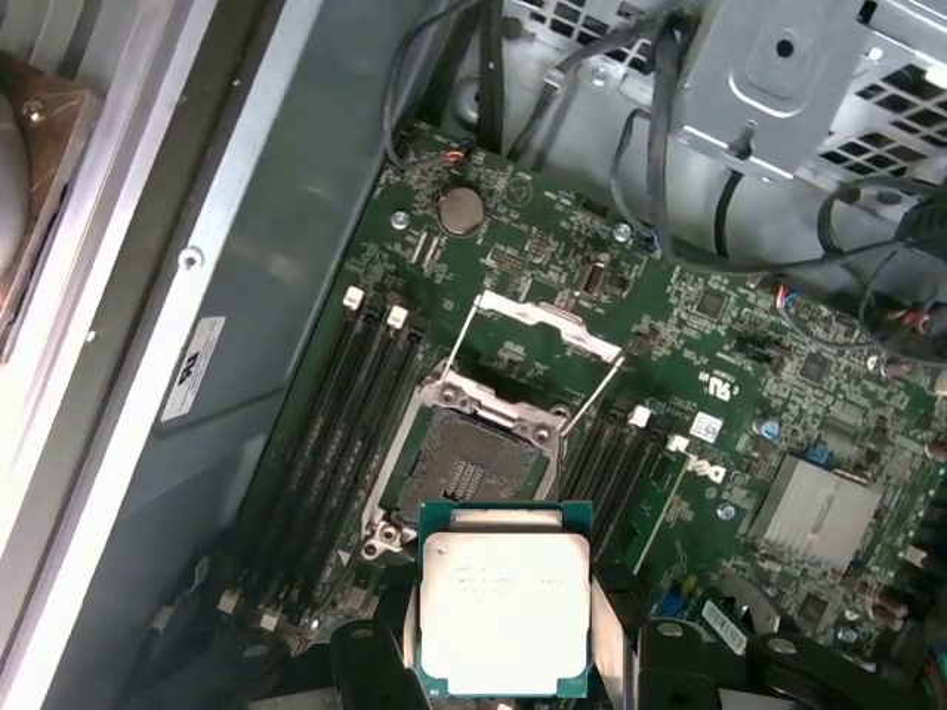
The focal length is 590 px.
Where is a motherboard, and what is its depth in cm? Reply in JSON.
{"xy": [511, 348], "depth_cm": 27.4}
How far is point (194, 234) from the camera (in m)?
0.120
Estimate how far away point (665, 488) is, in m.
0.252
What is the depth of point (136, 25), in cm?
27.9
